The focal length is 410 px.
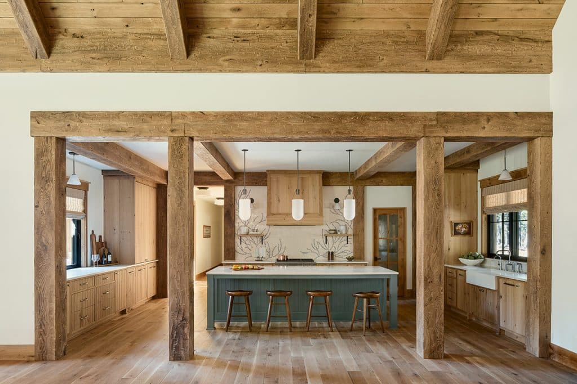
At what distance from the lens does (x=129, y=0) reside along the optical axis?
423 cm

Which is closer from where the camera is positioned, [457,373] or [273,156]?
[457,373]

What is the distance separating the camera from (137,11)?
431 centimetres

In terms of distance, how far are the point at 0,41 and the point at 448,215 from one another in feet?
23.5

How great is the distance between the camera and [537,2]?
171 inches

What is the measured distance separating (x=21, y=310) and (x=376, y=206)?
6.89m

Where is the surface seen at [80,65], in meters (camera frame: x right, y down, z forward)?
(-2.24, -1.37, 4.46)

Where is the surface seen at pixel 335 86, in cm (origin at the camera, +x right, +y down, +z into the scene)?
(52, -116, 454)

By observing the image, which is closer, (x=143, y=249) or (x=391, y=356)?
(x=391, y=356)

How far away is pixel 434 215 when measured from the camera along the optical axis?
14.6 feet

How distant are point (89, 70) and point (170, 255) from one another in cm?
219

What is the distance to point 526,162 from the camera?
596 cm

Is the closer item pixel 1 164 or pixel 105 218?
pixel 1 164

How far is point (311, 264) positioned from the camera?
26.8ft

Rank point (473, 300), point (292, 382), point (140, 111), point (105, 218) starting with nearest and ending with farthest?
point (292, 382)
point (140, 111)
point (473, 300)
point (105, 218)

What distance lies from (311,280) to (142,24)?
4.04 meters

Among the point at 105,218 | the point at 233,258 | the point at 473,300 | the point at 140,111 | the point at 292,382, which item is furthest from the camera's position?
the point at 233,258

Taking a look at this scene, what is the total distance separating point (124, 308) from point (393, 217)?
577 centimetres

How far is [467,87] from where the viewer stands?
4.54 metres

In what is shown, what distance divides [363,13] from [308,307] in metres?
4.01

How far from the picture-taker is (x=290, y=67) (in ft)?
14.8

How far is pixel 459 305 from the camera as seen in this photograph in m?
6.74

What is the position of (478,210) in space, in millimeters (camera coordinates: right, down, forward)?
(3434, 331, 7480)
